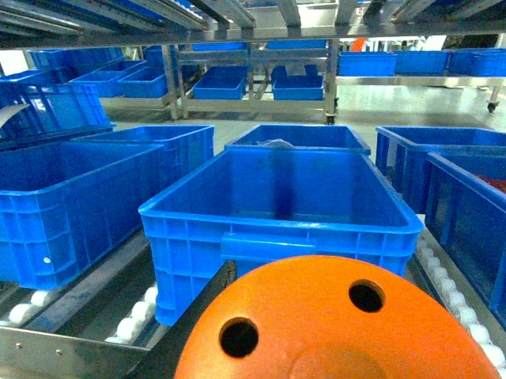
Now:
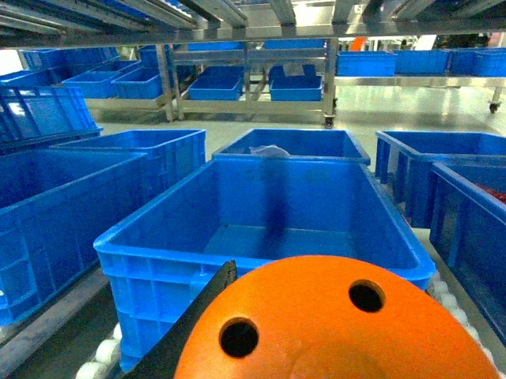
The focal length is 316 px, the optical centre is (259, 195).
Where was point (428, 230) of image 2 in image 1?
[423, 215]
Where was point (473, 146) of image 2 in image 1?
[467, 139]
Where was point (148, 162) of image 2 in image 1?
[164, 153]
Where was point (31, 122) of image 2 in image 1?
[51, 117]
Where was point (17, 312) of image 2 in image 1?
[60, 278]
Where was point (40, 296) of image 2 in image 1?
[78, 266]
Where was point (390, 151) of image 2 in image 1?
[389, 144]
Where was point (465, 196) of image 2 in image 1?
[455, 179]
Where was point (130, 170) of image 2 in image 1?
[150, 160]
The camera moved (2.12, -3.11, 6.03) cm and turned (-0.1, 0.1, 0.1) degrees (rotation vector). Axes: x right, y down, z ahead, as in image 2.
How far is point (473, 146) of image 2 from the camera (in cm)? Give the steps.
In image 1: (467, 139)
Lens distortion: small
Corrected for the turn = (467, 139) rotated by (0.1, -0.1, -0.1) degrees = (466, 138)
Disparity in y = 138 - 146 = -8 px, too small to triangulate
Depth by eye ≈ 103.9 cm
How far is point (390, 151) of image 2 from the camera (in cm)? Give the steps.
In image 1: (389, 144)
Lens distortion: small
Corrected for the turn = (389, 144) rotated by (0.1, -0.1, -0.1) degrees = (388, 143)
Disparity in y = 143 - 151 = -8 px, too small to triangulate
Depth by eye ≈ 93.5 cm
